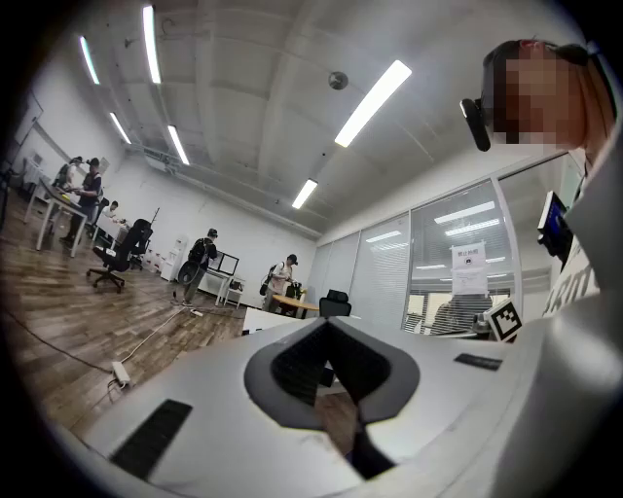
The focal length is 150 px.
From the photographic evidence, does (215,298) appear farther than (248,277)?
No

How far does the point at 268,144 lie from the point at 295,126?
0.80 m

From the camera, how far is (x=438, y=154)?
1.63 metres

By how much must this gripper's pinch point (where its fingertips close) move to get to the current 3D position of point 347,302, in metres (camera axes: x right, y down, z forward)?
(0.397, 0.837, 2.052)

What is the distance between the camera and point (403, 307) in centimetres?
141.3

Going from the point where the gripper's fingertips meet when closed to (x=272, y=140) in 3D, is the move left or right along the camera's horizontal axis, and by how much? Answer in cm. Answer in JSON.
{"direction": "left", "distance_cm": 102.8}

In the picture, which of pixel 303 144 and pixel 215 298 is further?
pixel 215 298

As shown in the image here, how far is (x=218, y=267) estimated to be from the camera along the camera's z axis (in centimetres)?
291.6

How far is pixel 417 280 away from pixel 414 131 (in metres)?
2.27

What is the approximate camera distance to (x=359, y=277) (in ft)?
7.54

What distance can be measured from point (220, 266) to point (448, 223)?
4.09 m

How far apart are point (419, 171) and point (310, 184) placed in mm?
1878

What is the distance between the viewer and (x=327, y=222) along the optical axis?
467.8cm

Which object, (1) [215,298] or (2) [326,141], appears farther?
(1) [215,298]

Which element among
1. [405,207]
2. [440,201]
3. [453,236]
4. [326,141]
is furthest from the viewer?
[326,141]

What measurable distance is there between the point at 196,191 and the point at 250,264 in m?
2.79

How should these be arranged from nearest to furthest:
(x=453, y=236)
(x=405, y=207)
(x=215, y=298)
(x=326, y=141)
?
(x=453, y=236)
(x=405, y=207)
(x=326, y=141)
(x=215, y=298)

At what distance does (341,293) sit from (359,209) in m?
1.89

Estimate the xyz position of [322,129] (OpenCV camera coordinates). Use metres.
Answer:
(0.031, -2.057, 2.225)

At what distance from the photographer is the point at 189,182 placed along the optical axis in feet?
10.06

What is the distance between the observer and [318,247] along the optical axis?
4516mm

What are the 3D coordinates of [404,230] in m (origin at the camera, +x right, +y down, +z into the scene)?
(1.130, -0.198, 1.825)

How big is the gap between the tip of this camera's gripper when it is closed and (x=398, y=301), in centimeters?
176.5

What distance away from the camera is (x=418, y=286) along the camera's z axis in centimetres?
137.6

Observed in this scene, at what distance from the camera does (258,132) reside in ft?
8.10

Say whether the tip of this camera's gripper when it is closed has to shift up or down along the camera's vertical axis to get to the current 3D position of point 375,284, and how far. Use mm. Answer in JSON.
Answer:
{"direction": "down", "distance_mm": 508}

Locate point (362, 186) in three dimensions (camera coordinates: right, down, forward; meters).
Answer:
(1.006, -1.414, 3.331)
